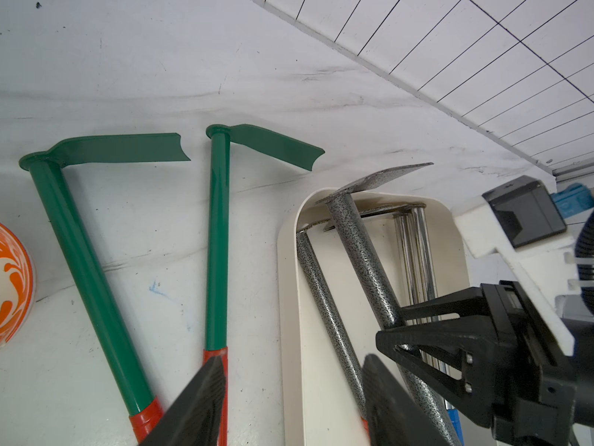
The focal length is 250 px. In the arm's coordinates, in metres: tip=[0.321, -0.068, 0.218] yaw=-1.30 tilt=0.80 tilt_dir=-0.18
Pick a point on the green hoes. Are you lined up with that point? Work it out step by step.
Green hoes: at (218, 231)
Going straight down, the gripper lands at: (210, 317)
Offset right in the image ≈ 0.002 m
Offset up in the image ≈ 0.083 m
Image right, in the arm's axes = (cos(yaw), sin(yaw)) = (cos(-1.30), sin(-1.30)) = (0.267, -0.964)
Image up, in the arm's axes = (-sin(yaw), cos(yaw)) = (0.964, 0.267)
Move = offset right × image right + offset up × image up = 0.002 × (0.267, -0.964) + 0.083 × (0.964, 0.267) = (0.081, 0.020) m
Target = tip + move = (0.321, -0.068) + (0.081, 0.020) = (0.402, -0.048) m
Distance to move = √(0.081² + 0.020²) = 0.083 m
Lined up (within 0.02 m)? 0.083 ≥ 0.02, so no
